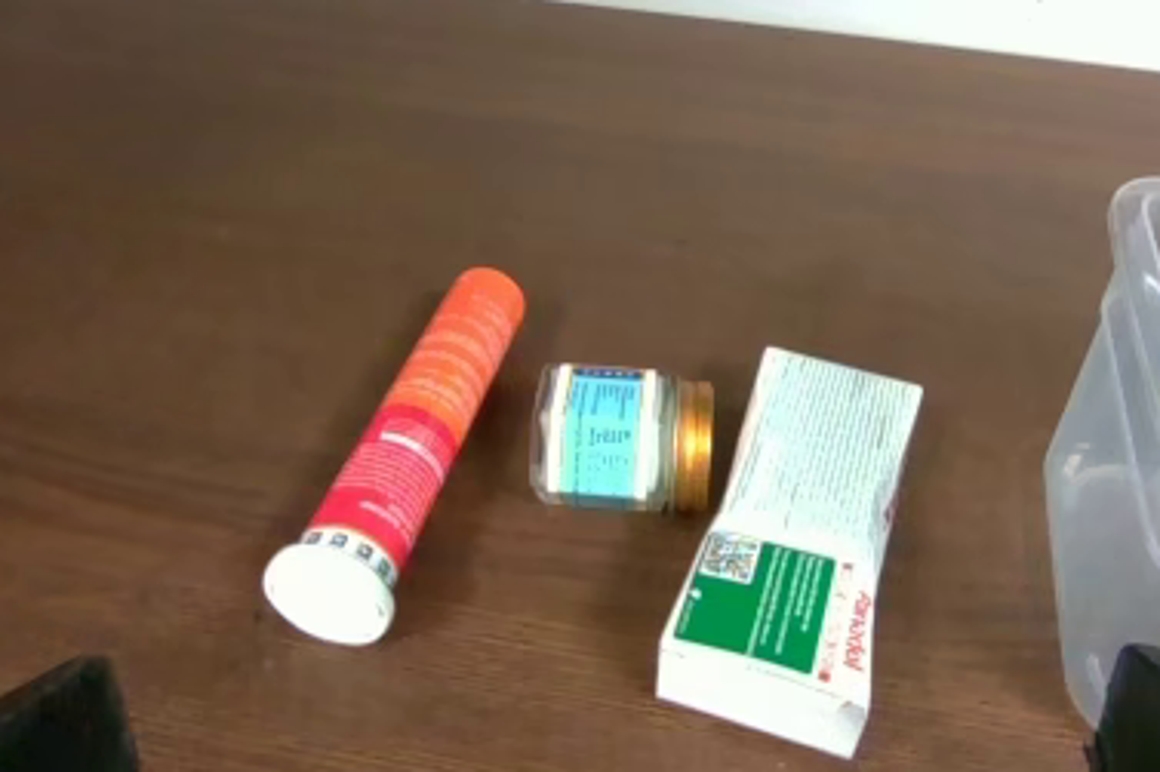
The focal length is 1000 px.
> Picture the camera frozen in place: which way must the green-and-white box seen at <798, 552> move to reach the horizontal centre of the image?
Left.
> If the robot picked up the small jar, which horizontal direction would it need to carry it to reach the green-and-white box seen at <798, 552>?
Right.
> In this photo, with respect to the green-and-white box seen at <798, 552>, does the orange tube appear left or right?
Left.
> I'm curious, is the small jar wider than 0.8 inches? (yes/no)
Yes.
